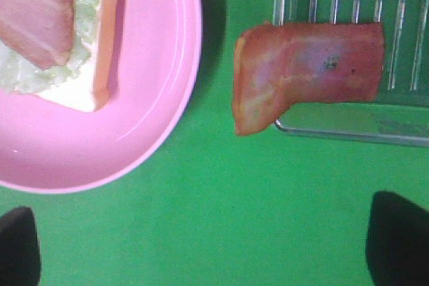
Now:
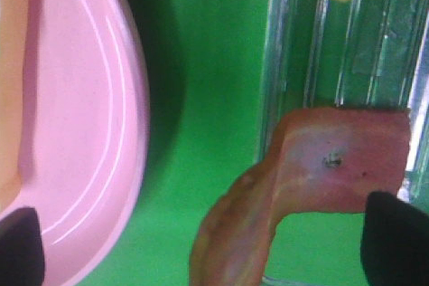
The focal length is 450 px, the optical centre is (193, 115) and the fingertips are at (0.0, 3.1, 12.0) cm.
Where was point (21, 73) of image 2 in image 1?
[115, 11]
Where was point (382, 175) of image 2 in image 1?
[366, 71]
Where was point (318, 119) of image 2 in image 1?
[318, 32]
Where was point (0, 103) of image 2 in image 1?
[103, 26]
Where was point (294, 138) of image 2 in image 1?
[301, 42]
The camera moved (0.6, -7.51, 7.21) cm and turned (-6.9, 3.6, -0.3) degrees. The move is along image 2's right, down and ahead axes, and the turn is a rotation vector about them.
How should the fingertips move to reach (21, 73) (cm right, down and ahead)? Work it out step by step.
Match in image 1: (115, 11)
Lens distortion: small
Corrected for the turn = (115, 11) rotated by (6.9, -3.6, 0.3) degrees = (83, -50)
Parallax in y = -50 − 73 = -123 px
Pixels from centre = -50 − 115 = -165 px
Depth = (focal length × move down − pixels from centre × move ahead) ÷ parallax = (450 × (-7.51) − (-165) × 7.21) ÷ (-123) = (-3379.5 − (-1189.65)) ÷ (-123) = -2189.85 ÷ (-123) = 17.8 cm
Right of the camera = (x − centre x) × depth ÷ focal length = (21 − 193) × 17.8 ÷ 450 = -6.8 cm
Down from the camera = (y − centre y) × depth ÷ focal length = (73 − 115) × 17.8 ÷ 450 = -1.7 cm
From the fingertips = (right, down, depth) − fingertips = (-6.8, -1.7, 17.8) − (0.0, 3.1, 12.0) = (-6.8, -4.8, 5.8) cm
Between the fingers? no
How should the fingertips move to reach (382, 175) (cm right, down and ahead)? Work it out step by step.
Match in image 1: (366, 71)
Lens distortion: small
Corrected for the turn = (366, 71) rotated by (6.9, -3.6, 0.3) degrees = (338, 18)
Parallax in y = 18 − 175 = -157 px
Pixels from centre = 18 − 115 = -97 px
Depth = (focal length × move down − pixels from centre × move ahead) ÷ parallax = (450 × (-7.51) − (-97) × 7.21) ÷ (-157) = (-3379.5 − (-699.37)) ÷ (-157) = -2680.13 ÷ (-157) = 17.1 cm
Right of the camera = (x − centre x) × depth ÷ focal length = (382 − 193) × 17.1 ÷ 450 = 7.2 cm
Down from the camera = (y − centre y) × depth ÷ focal length = (175 − 115) × 17.1 ÷ 450 = 2.3 cm
From the fingertips = (right, down, depth) − fingertips = (7.2, 2.3, 17.1) − (0.0, 3.1, 12.0) = (7.2, -0.8, 5.1) cm
Between the fingers? no
